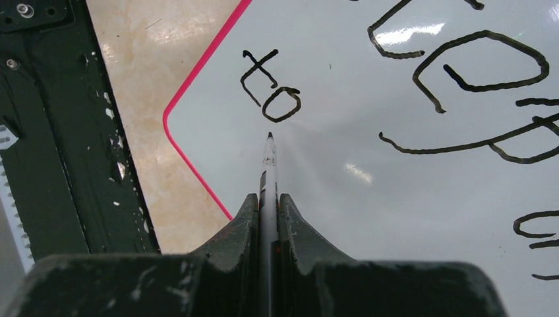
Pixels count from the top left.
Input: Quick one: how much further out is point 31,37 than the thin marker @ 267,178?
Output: 0.134 m
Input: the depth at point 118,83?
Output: 0.298 m
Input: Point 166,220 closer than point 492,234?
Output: Nope
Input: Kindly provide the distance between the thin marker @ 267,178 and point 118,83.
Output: 0.240 m
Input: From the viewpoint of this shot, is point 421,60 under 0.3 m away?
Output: Yep
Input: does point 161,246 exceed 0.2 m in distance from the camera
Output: Yep
